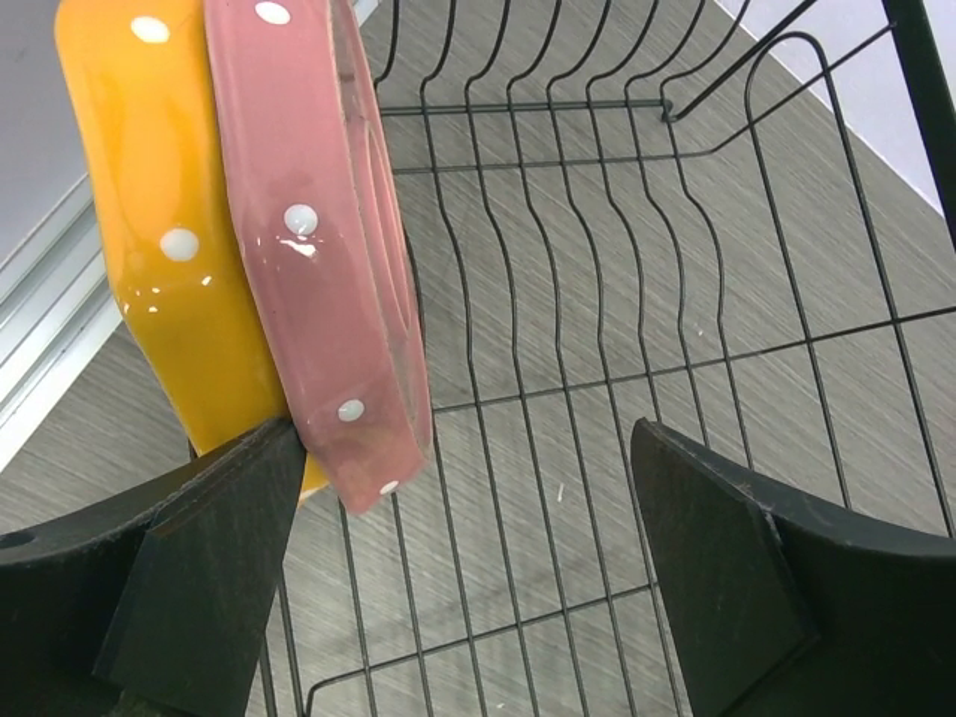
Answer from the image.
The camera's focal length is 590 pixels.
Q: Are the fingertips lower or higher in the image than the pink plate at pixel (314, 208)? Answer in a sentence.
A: The fingertips are lower in the image.
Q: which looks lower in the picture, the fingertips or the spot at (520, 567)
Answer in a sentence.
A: The spot at (520, 567) is lower in the picture.
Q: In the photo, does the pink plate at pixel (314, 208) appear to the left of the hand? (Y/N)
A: Y.
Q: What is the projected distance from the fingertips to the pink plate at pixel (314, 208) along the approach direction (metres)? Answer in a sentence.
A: The approach depth from the fingertips to the pink plate at pixel (314, 208) is about 0.026 metres.
